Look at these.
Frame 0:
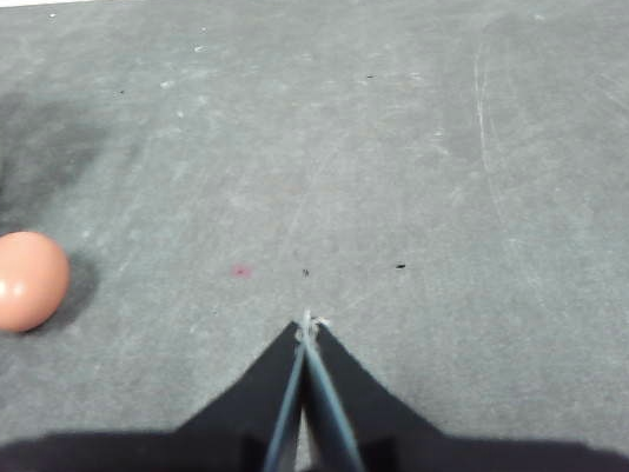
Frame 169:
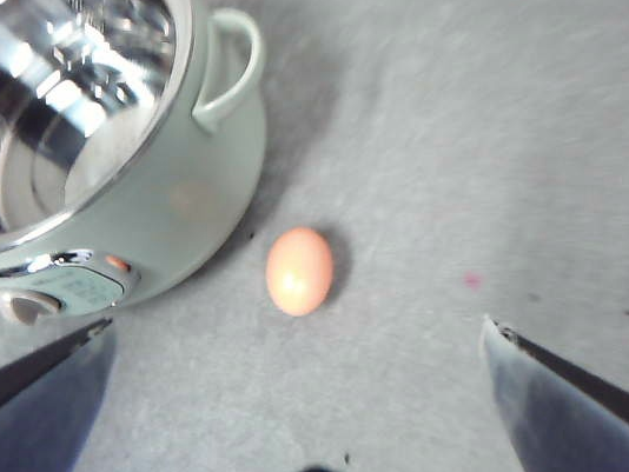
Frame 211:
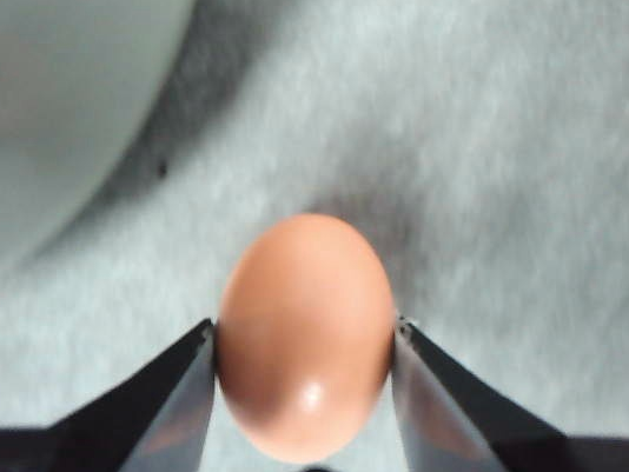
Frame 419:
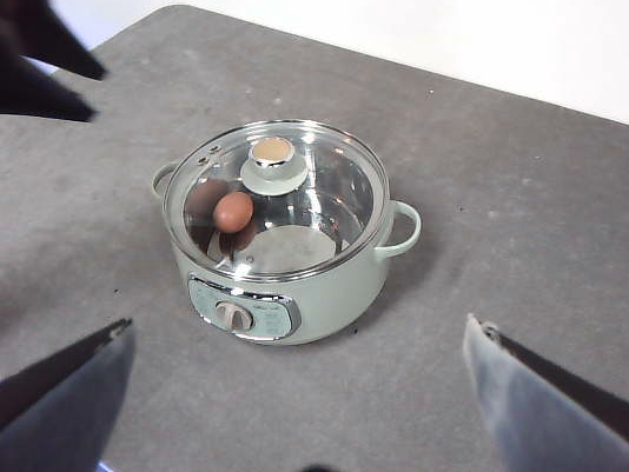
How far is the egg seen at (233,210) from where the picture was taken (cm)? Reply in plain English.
From the viewpoint of this photo, the egg seen at (233,210) is 61.6 cm away.

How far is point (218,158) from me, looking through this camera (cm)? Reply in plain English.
From where the picture was taken, point (218,158) is about 60.7 cm away.

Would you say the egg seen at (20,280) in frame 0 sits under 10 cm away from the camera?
No

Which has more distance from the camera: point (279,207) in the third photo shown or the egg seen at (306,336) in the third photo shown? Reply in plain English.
Seen from the camera, of the egg seen at (306,336) in the third photo shown and point (279,207) in the third photo shown the further one is point (279,207) in the third photo shown.

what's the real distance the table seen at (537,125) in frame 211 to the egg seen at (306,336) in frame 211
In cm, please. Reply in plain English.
Measured in 3D, the distance from the table seen at (537,125) in frame 211 to the egg seen at (306,336) in frame 211 is 8.5 cm.

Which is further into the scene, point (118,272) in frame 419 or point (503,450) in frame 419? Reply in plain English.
Ranking point (118,272) in frame 419 and point (503,450) in frame 419 by depth, the farther comes out as point (118,272) in frame 419.

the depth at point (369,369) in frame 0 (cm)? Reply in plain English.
The picture puts point (369,369) in frame 0 at a depth of 24.1 cm.

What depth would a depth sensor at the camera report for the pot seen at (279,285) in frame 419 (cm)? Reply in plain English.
The pot seen at (279,285) in frame 419 appears at a camera distance of 48.9 cm.

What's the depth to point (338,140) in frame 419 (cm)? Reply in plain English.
Point (338,140) in frame 419 is at a depth of 60.3 cm.

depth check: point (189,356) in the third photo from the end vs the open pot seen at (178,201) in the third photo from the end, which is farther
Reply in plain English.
From the camera's viewpoint, the farther of point (189,356) in the third photo from the end and the open pot seen at (178,201) in the third photo from the end is point (189,356) in the third photo from the end.

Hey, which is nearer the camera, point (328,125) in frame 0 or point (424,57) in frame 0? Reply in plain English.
Of point (328,125) in frame 0 and point (424,57) in frame 0, the shallower in depth is point (328,125) in frame 0.

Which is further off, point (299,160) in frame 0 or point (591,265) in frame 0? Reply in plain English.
From the camera's viewpoint, the farther of point (299,160) in frame 0 and point (591,265) in frame 0 is point (299,160) in frame 0.

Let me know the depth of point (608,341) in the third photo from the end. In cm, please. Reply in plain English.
The scene depth at point (608,341) in the third photo from the end is 30.3 cm.

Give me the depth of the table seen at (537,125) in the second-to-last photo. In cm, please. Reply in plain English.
Seen from the camera, the table seen at (537,125) in the second-to-last photo lies at a depth of 14.2 cm.

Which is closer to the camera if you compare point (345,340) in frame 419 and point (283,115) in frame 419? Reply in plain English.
Depth-wise, of point (345,340) in frame 419 and point (283,115) in frame 419, the nearer is point (345,340) in frame 419.

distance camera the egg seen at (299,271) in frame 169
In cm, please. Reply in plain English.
Along the camera's viewing axis, the egg seen at (299,271) in frame 169 is 33.2 cm out.

